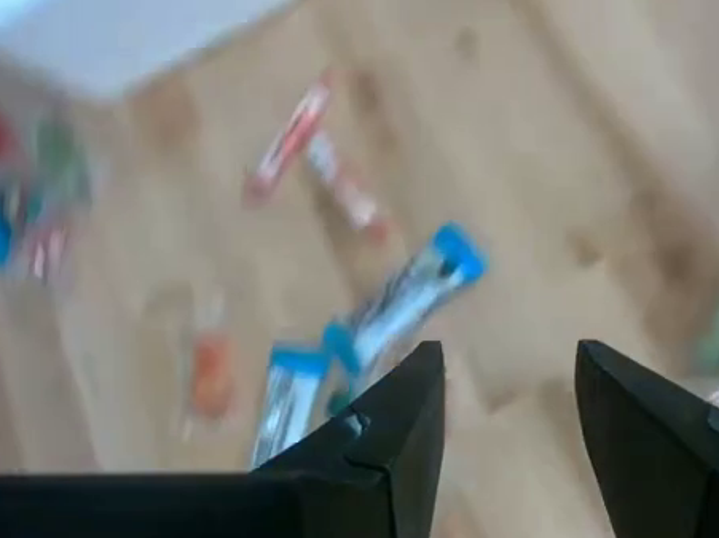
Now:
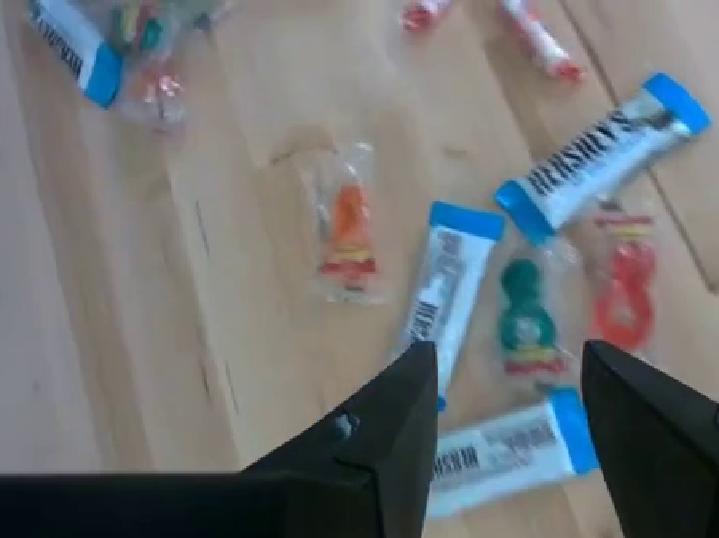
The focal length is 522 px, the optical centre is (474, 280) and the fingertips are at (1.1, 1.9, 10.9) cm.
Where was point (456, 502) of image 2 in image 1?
out of view
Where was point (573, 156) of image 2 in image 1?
[378, 303]
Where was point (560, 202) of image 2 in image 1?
[368, 342]
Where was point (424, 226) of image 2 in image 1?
[267, 364]
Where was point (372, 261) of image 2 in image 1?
[227, 396]
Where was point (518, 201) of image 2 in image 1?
[340, 340]
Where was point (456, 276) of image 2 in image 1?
[290, 406]
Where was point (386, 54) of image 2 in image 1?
[233, 216]
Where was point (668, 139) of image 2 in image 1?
[453, 283]
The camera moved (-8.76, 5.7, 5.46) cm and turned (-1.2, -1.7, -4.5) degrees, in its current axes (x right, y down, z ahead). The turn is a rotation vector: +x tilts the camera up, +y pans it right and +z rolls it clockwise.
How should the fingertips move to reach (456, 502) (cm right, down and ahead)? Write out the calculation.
Same point in image 1: out of view, so can't triangulate
Depth ≈ 20.9 cm
Right of the camera = (x - centre x) × depth / focal length = (456 - 474) × 20.9 / 522 = -0.7 cm
Down from the camera = (y - centre y) × depth / focal length = (502 - 280) × 20.9 / 522 = 8.9 cm
Offset = (right, down, depth) - fingertips = (-0.7, 8.9, 20.9) - (1.1, 1.9, 10.9) = (-1.8, 7.0, 10.0) cm
Between the fingers? no
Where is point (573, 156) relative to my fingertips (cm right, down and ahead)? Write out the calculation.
Same point in image 1: (378, 303)
Lens distortion: small
With the camera's turn undone = (378, 303) rotated by (1.2, 1.7, 4.5) degrees = (393, 285)
Parallax in x = 393 - 573 = -180 px
Pixels from centre = 393 - 474 = -81 px
Depth = (focal length × move right - pixels from centre × move ahead) / parallax = (522 × (-8.76) - (-81) × 5.46) / (-180) = (-4572.72 - (-442.26)) / (-180) = -4130.46 / (-180) = 22.9 cm
Right of the camera = (x - centre x) × depth / focal length = (573 - 474) × 22.9 / 522 = 4.3 cm
Down from the camera = (y - centre y) × depth / focal length = (156 - 280) × 22.9 / 522 = -5.4 cm
Offset = (right, down, depth) - fingertips = (4.3, -5.4, 22.9) - (1.1, 1.9, 10.9) = (3.2, -7.3, 12.0) cm
Between the fingers? no
